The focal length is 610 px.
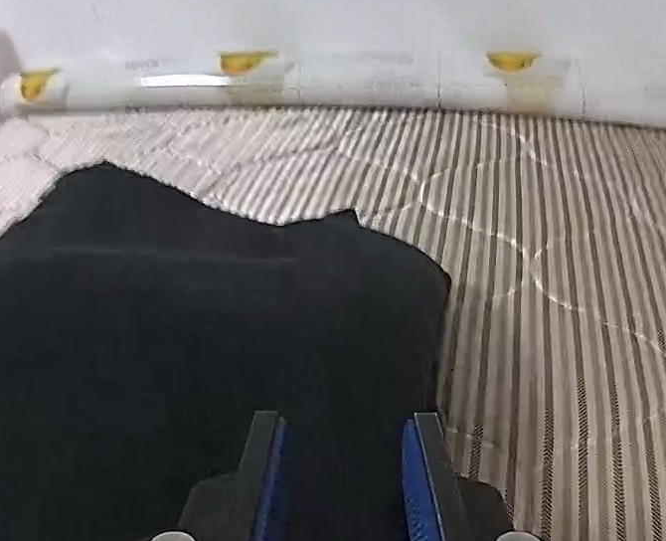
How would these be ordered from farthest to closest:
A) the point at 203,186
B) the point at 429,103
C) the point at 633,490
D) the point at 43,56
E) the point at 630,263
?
the point at 43,56
the point at 429,103
the point at 203,186
the point at 630,263
the point at 633,490

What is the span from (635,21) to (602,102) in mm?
95

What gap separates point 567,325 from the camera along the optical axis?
31.9 centimetres

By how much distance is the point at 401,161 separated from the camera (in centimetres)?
46.4

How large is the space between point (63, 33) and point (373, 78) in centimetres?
36.4

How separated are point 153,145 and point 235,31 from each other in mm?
151

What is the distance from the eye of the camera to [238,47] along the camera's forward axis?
58.7 cm

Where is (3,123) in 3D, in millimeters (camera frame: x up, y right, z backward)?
(163, -368, -609)

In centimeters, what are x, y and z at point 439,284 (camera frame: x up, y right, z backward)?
(-0.6, 4.8, -27.6)

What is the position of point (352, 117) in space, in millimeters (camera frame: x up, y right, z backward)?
(132, 16, -527)

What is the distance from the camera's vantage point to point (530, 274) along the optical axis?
13.93 inches

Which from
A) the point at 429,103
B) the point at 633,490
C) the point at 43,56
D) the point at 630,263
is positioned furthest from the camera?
the point at 43,56

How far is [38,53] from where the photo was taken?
0.636 metres

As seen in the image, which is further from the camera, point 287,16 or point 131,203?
point 287,16

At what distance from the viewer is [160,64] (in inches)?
22.49

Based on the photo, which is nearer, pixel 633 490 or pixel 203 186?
pixel 633 490

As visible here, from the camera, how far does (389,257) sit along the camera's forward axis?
0.925ft

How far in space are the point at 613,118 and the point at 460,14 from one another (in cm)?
16.7

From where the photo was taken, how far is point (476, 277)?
0.355 meters

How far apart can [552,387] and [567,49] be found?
364 millimetres

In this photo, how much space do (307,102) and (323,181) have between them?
0.124 meters

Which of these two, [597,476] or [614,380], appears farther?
[614,380]

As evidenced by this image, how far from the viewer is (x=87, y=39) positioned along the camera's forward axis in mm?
615
